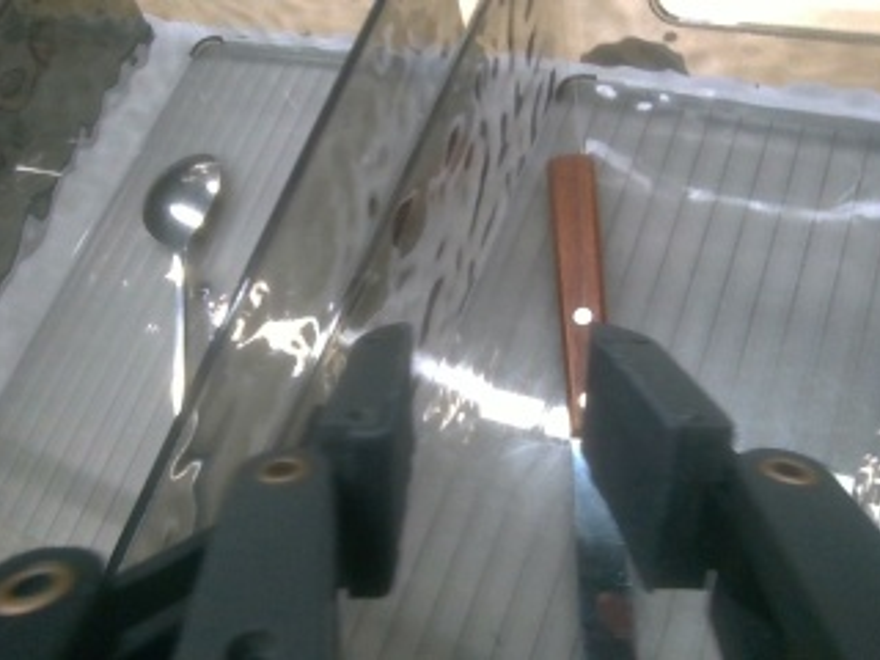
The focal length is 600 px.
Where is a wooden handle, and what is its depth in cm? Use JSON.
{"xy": [573, 169], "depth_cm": 21.4}
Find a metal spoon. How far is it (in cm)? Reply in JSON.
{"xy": [188, 185], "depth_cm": 26.2}
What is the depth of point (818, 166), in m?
0.20
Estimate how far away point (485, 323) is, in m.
0.21
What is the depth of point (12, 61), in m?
0.24
